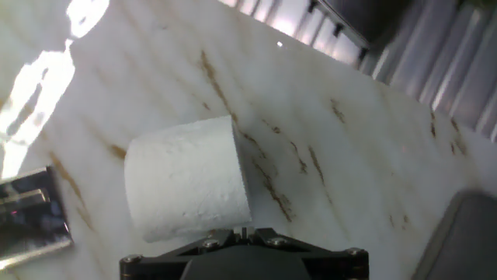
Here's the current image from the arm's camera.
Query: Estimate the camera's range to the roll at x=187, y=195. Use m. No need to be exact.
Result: It's about 0.32 meters away.
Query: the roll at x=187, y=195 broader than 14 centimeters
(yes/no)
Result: No
